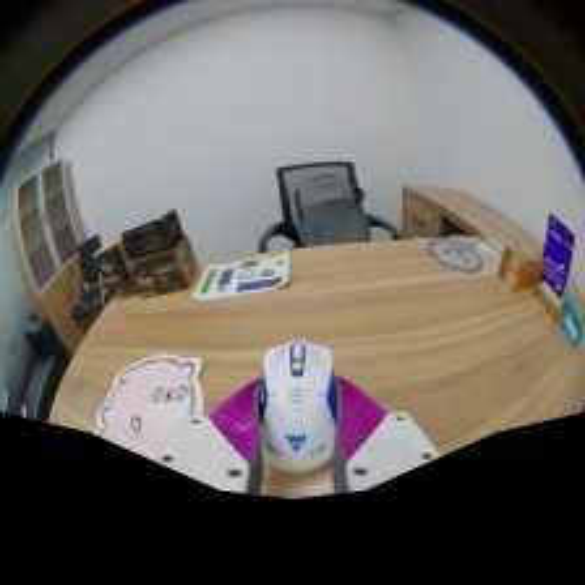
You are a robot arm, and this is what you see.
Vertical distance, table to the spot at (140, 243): 13.0cm
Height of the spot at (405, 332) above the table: 0.0cm
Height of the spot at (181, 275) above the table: 3.7cm
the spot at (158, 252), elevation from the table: 9.9cm
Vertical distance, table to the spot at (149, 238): 13.4cm
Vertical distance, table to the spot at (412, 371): 0.0cm
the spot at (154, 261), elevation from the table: 8.4cm
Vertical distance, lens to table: 23.7cm
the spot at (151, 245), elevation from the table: 11.8cm
